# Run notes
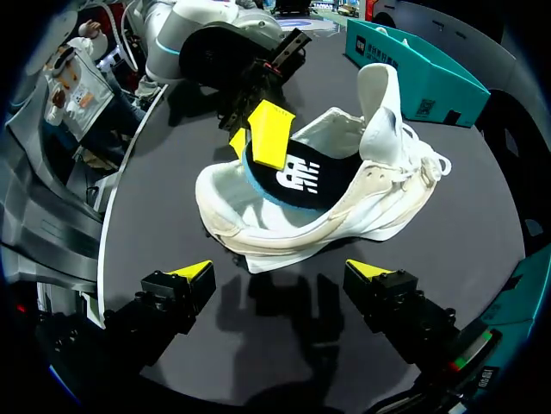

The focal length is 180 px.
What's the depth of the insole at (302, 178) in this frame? About 122 millimetres
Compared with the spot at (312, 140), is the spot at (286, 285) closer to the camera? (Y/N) N
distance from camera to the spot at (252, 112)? About 112 millimetres
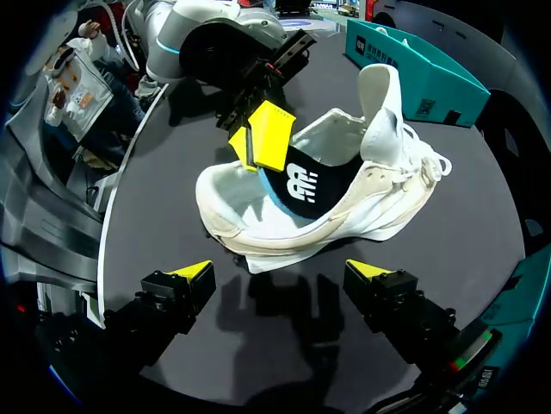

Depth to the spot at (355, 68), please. About 382 millimetres
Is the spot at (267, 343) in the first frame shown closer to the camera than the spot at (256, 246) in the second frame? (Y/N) N
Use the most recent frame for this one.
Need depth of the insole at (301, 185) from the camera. About 122 millimetres
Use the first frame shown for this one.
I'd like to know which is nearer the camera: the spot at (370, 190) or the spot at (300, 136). The spot at (370, 190)
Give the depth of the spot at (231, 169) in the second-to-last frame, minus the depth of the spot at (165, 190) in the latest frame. -127 millimetres
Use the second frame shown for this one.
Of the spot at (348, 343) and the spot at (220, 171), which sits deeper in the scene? The spot at (348, 343)
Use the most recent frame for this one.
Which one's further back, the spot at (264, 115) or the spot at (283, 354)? The spot at (283, 354)
